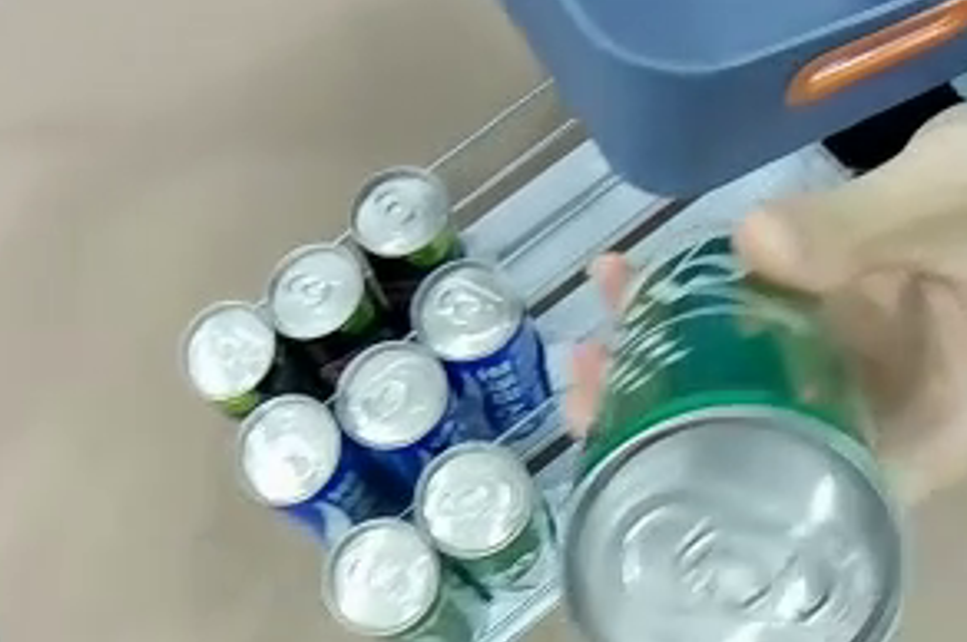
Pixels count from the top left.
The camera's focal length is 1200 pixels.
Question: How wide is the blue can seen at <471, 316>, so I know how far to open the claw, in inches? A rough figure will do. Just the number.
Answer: 2

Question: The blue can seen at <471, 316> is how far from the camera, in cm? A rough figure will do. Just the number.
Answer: 55

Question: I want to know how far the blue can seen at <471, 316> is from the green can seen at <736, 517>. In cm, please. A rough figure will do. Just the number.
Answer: 36

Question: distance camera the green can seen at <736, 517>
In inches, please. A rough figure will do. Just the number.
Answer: 8

